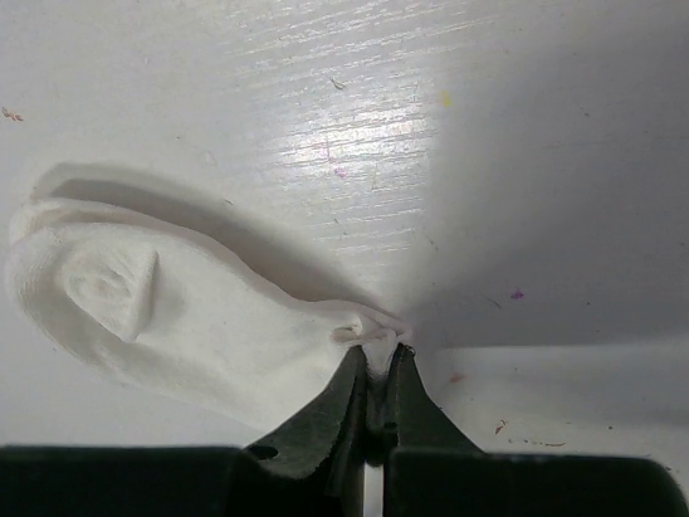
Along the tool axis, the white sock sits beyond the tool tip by 0.8 inches.
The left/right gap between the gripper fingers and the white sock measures 3.1 inches left.
